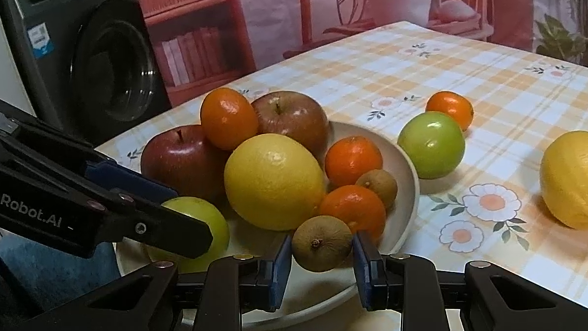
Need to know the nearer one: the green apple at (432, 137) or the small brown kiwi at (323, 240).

small brown kiwi

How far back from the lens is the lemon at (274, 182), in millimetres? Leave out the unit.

196

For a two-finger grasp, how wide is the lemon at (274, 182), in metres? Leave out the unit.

0.058

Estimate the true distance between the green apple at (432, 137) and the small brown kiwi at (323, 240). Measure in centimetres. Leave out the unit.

12.7

